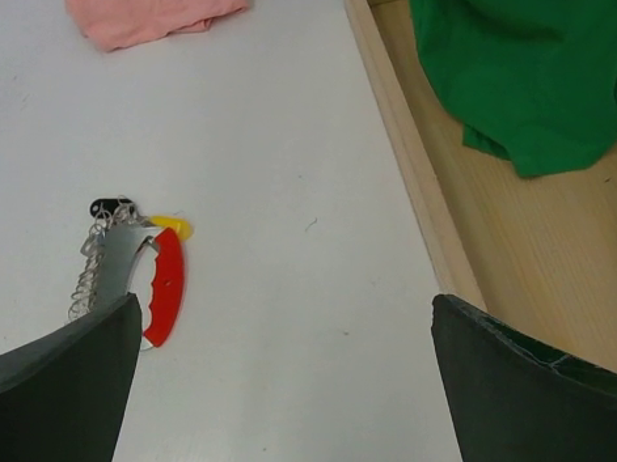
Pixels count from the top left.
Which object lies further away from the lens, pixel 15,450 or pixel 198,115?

pixel 198,115

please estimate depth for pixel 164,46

0.648 meters

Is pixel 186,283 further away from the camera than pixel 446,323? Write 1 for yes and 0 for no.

1

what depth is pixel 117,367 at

0.126 meters

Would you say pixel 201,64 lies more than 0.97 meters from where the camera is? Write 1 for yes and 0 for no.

0

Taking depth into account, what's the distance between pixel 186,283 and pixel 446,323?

0.354 meters

